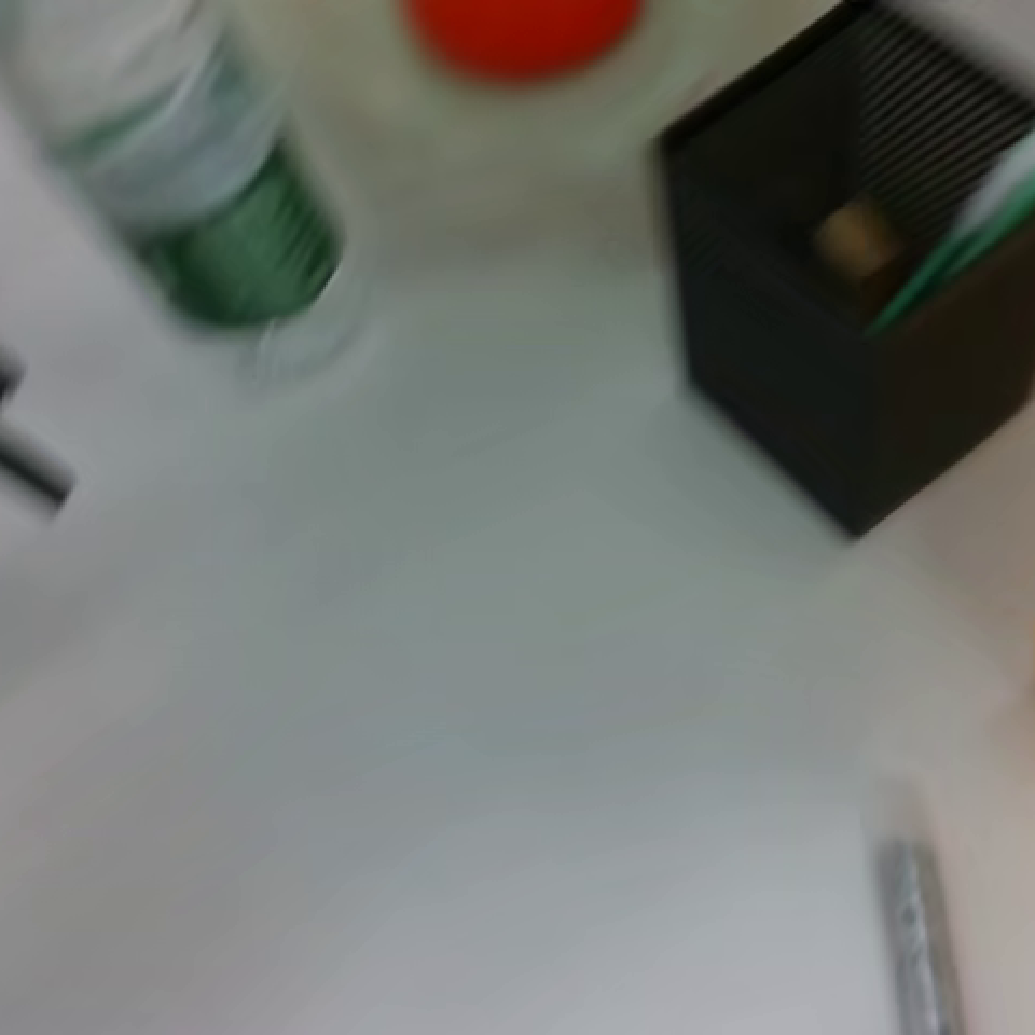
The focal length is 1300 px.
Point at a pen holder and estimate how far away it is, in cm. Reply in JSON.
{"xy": [876, 279], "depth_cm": 36.1}
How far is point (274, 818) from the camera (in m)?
0.341
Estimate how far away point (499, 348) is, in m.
0.395
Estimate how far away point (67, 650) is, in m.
0.368
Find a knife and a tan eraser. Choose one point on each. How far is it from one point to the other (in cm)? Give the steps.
Knife: pixel (919, 949), depth ≈ 30.8 cm
Tan eraser: pixel (854, 240), depth ≈ 36.4 cm
Difference across the image ≈ 17.8 cm
Depth difference = 36.4 − 30.8 = 5.6 cm
Total distance = √(difference across the image² + depth difference²) = √(17.8² + 5.6²) = 18.7 cm
